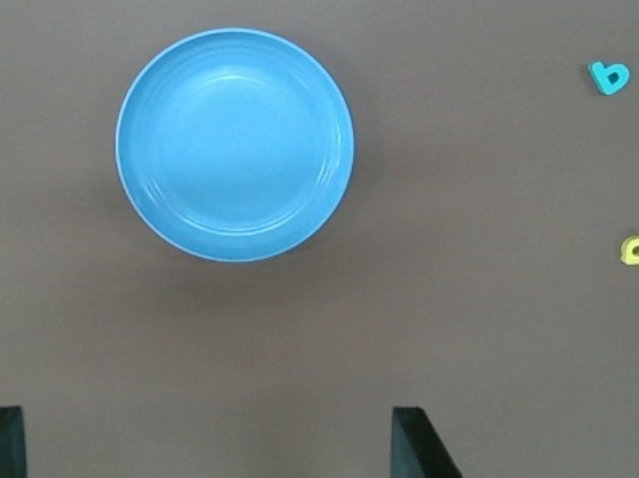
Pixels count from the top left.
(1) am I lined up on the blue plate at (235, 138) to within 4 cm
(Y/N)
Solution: N
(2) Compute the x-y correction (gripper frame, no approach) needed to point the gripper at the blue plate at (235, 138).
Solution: left by 0.2 cm, up by 6.9 cm
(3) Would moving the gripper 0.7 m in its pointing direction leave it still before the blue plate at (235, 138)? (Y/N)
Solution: N
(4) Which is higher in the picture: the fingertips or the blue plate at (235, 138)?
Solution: the blue plate at (235, 138)
